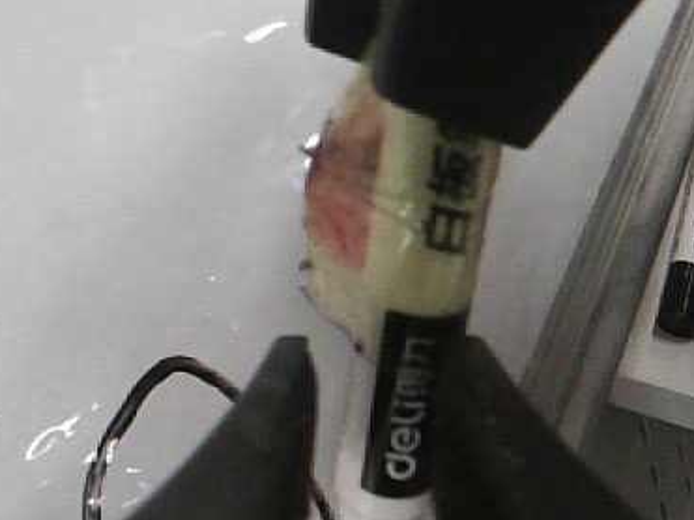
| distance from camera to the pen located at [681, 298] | 0.438 m. |
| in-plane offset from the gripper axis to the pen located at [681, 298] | Right 0.149 m and down 0.152 m. |
